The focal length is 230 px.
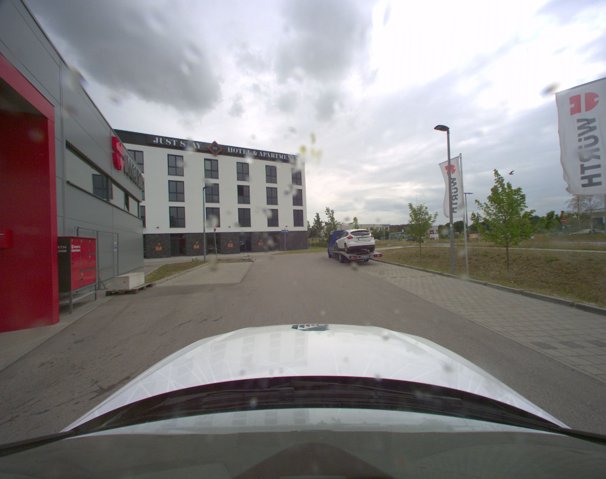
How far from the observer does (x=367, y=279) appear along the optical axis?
28.4 feet

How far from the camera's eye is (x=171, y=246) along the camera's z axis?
27.5m

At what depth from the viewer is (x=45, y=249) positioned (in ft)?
14.4

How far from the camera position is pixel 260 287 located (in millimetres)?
7468

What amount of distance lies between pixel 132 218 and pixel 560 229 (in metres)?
73.2

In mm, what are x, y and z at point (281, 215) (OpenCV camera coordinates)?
(-3893, -3278, 33814)

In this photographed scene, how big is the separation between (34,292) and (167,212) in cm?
2619

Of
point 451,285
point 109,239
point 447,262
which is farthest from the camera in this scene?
point 447,262

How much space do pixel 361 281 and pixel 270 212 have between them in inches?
1063

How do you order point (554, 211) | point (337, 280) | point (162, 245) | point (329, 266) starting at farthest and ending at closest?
point (554, 211) → point (162, 245) → point (329, 266) → point (337, 280)

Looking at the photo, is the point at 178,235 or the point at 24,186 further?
the point at 178,235

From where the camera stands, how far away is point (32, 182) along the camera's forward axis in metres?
4.33

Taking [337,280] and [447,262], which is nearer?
[337,280]

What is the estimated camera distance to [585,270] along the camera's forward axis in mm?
9903

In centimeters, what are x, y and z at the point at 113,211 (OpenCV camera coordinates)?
(-843, -116, 987)

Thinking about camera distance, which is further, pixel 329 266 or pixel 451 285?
pixel 329 266

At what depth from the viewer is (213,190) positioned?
99.1 ft

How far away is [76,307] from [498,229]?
52.1ft

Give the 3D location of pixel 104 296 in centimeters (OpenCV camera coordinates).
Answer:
(-602, 172, 673)

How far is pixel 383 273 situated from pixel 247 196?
25.7 metres

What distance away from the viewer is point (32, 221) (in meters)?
4.31

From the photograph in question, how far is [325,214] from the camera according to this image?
128 ft

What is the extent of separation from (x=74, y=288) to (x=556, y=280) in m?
17.7
